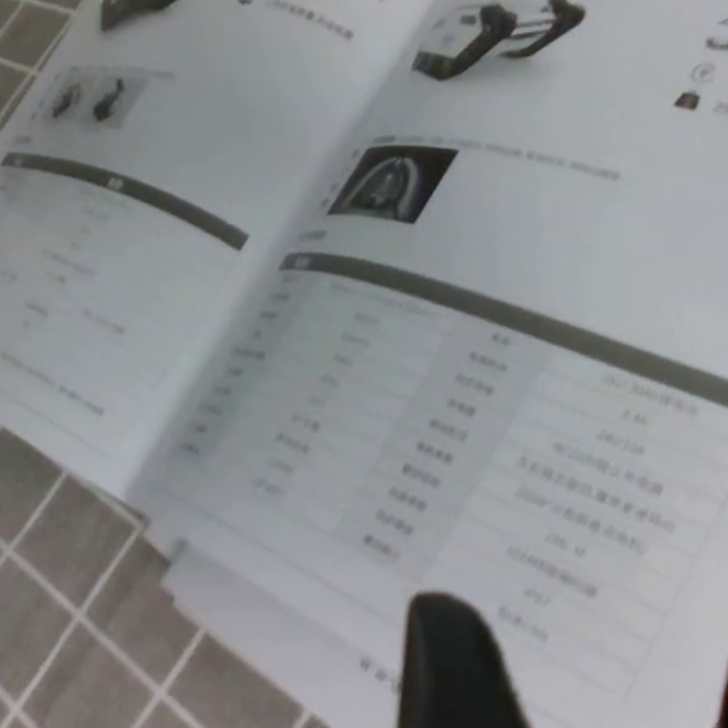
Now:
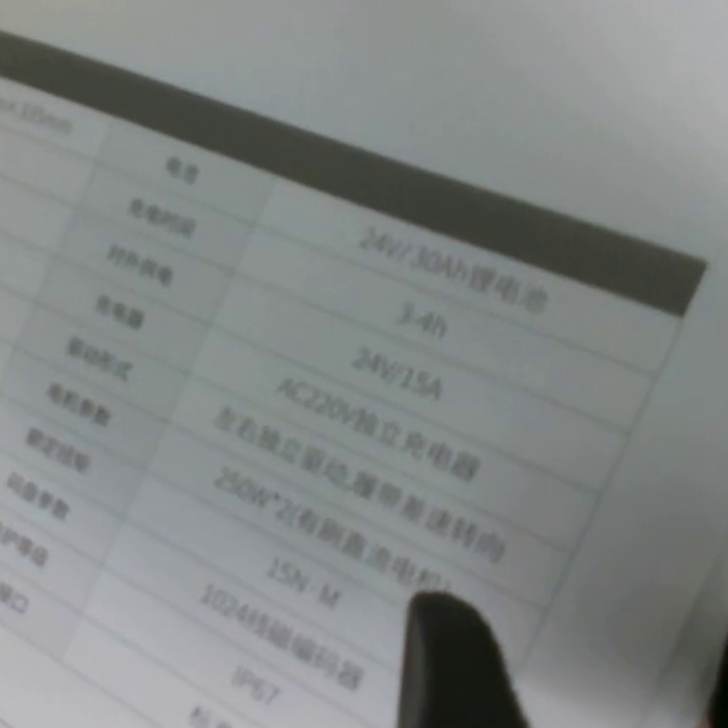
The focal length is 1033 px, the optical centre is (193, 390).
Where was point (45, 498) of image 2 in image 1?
[412, 500]
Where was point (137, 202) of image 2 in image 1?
[473, 354]
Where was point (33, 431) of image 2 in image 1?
[406, 466]
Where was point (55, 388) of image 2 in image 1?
[421, 444]
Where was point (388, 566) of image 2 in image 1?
[614, 536]
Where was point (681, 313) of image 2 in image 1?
out of view
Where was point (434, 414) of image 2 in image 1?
[640, 463]
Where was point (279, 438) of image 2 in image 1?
[553, 472]
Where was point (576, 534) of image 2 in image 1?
[713, 520]
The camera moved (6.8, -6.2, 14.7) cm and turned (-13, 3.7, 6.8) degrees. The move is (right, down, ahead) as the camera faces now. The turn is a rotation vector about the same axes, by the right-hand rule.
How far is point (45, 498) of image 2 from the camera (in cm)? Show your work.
In image 1: (412, 500)
Lens distortion: small
Without the rotation = (412, 500) rotated by (13, -3.7, -6.8) degrees = (341, 242)
Parallax in x = 341 − 45 = 296 px
Pixels from centre = 341 − 193 = 148 px
Depth = (focal length × move right − pixels from centre × move ahead) / parallax = (1033 × 6.8 − 148 × 14.7) / 296 = (7024.4 − 2175.6) / 296 = 4848.8 / 296 = 16.4 cm
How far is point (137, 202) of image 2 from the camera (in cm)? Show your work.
In image 1: (473, 354)
Lens distortion: small
Without the rotation = (473, 354) rotated by (13, -3.7, -6.8) degrees = (391, 86)
Parallax in x = 391 − 137 = 254 px
Pixels from centre = 391 − 193 = 198 px
Depth = (focal length × move right − pixels from centre × move ahead) / parallax = (1033 × 6.8 − 198 × 14.7) / 254 = (7024.4 − 2910.6) / 254 = 4113.8 / 254 = 16.2 cm
